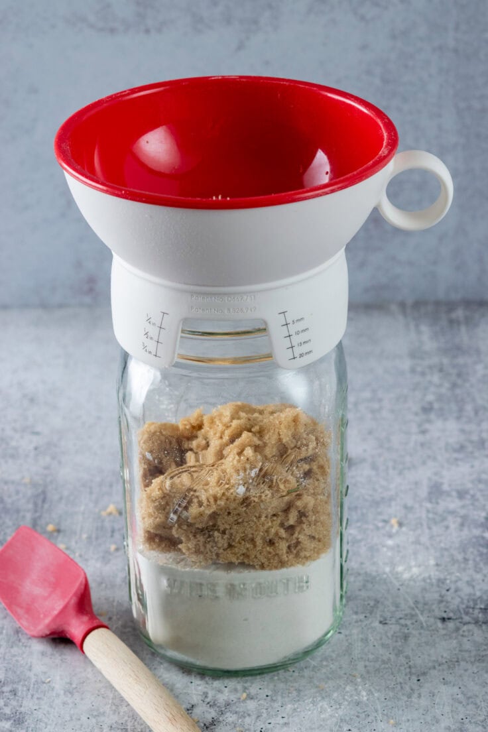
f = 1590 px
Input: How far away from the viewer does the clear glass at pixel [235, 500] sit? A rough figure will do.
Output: 669 mm
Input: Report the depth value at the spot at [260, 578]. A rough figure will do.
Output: 689 mm
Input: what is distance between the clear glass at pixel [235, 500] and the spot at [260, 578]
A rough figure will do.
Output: 42 mm
